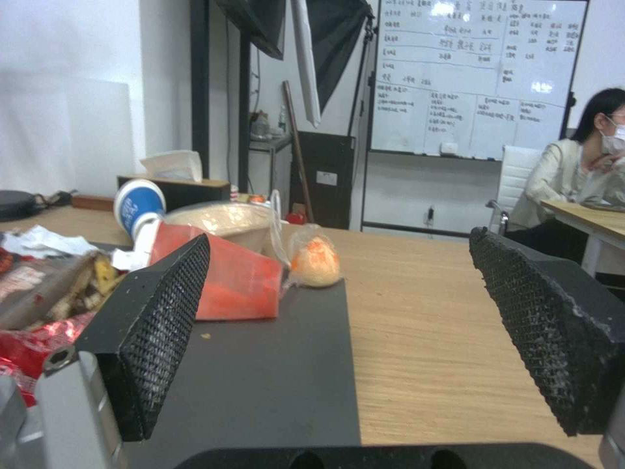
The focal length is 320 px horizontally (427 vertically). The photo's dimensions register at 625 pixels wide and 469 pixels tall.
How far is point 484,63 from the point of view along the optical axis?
92.19 inches

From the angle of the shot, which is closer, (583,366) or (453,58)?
(583,366)

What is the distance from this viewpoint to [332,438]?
25.3cm

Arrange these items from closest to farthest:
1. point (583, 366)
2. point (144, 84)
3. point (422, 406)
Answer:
1. point (583, 366)
2. point (422, 406)
3. point (144, 84)

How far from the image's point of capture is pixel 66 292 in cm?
40.1

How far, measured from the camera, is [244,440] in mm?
249

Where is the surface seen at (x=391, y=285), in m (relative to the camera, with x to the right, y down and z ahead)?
(0.130, 0.060, 0.521)

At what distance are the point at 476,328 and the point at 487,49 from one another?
244.3 cm

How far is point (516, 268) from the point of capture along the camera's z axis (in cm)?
9.9

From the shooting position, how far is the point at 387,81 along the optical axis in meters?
2.461

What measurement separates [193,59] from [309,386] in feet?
2.660

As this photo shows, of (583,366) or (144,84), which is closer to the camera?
(583,366)

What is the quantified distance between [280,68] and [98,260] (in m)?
2.400

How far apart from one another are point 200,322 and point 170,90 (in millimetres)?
628

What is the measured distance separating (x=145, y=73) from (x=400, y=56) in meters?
2.091

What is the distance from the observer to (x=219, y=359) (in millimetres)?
334

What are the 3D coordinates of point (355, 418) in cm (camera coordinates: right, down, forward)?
(3.7, 11.7, 27.3)

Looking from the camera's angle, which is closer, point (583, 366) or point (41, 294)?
point (583, 366)

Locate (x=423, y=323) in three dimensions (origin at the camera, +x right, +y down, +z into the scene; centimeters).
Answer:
(14.8, 8.6, 42.0)

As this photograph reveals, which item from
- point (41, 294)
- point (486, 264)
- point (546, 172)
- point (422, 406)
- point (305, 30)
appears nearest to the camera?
point (486, 264)

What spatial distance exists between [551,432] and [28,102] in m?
1.120

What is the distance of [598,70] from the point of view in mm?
2308

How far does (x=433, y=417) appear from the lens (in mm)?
279
